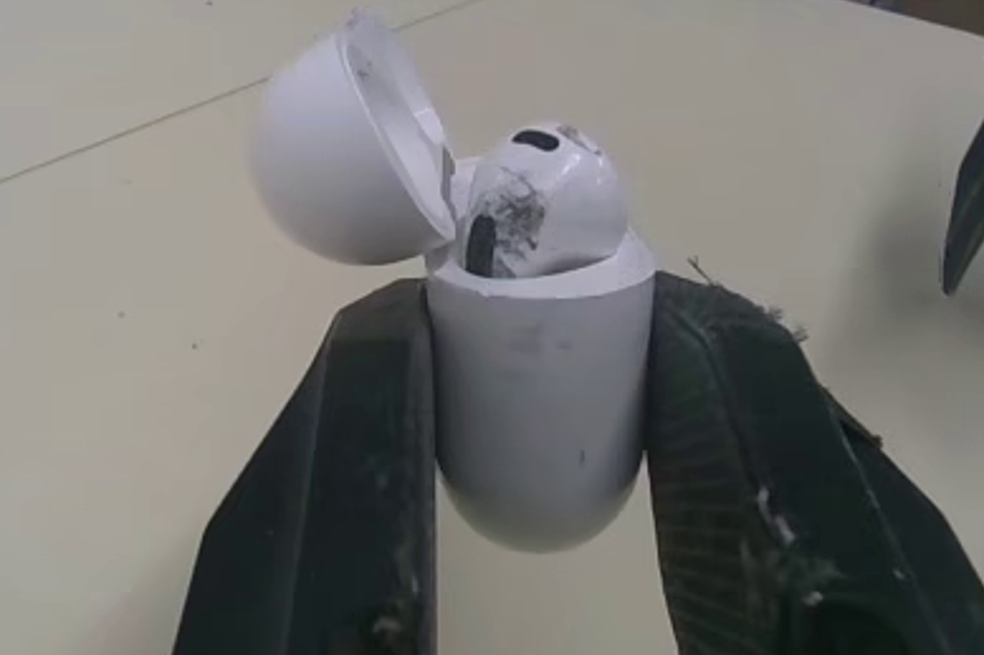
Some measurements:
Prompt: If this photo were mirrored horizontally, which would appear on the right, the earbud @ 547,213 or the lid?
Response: The lid.

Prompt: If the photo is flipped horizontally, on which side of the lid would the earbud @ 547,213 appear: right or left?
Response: Left.

